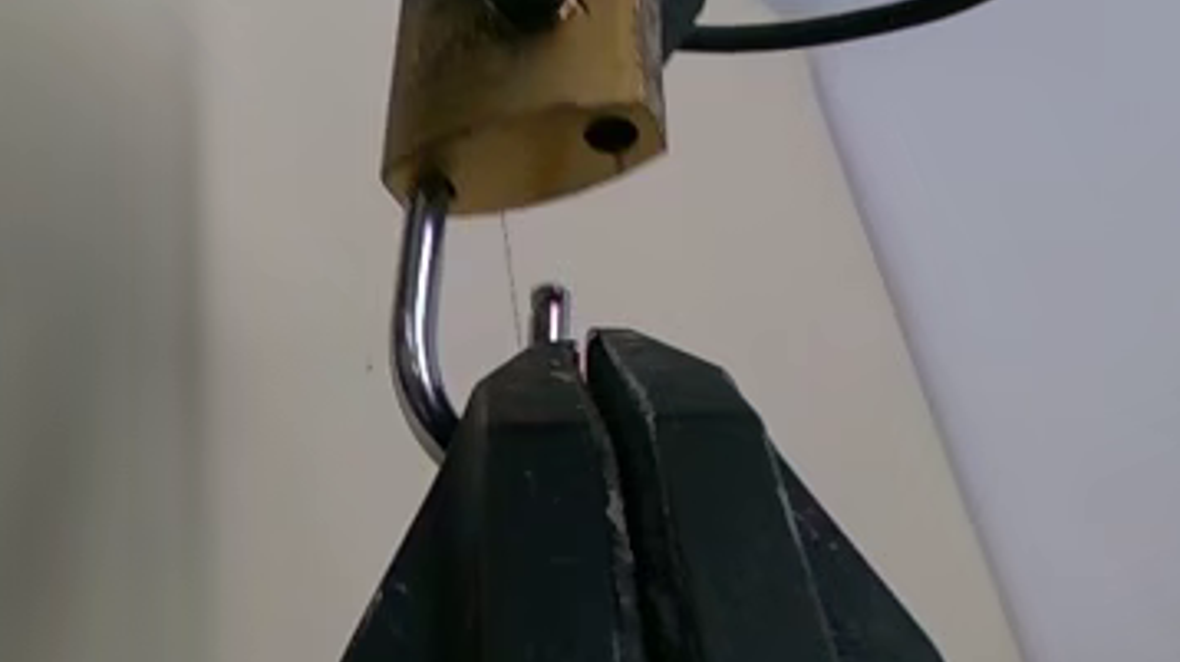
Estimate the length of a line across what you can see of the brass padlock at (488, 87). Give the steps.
Real size ≈ 2.6 cm
Edge pixels: (389, 120), (658, 32)
Apparent size = sqrt((658 - 389)^2 + (120 - 32)^2) = 283 px
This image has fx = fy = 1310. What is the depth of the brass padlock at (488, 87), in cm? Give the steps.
Distance = focal length * real size / apparent size = 1310 * 2.6 / 283 = 12.0 cm
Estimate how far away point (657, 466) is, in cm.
7.2
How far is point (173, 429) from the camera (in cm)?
28.7
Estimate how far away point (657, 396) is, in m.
0.08
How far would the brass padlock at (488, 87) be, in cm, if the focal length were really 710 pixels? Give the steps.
Distance = focal length * real size / apparent size = 710 * 2.6 / 283 = 6.5 cm
